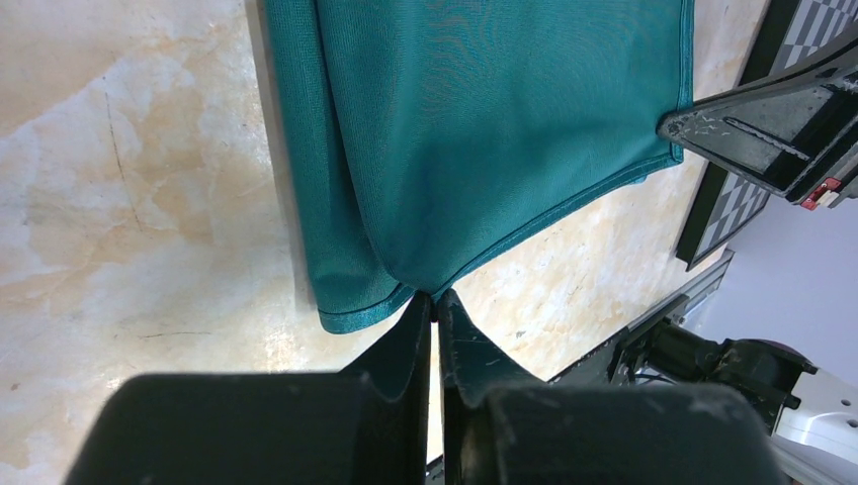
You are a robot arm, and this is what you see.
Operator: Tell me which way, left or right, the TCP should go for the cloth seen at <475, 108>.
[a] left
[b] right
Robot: [b] right
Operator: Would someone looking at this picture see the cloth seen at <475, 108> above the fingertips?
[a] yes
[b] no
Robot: [a] yes
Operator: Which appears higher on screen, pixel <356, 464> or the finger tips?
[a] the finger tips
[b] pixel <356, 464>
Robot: [a] the finger tips
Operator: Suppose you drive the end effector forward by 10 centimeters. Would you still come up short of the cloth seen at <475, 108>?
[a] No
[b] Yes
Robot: [a] No
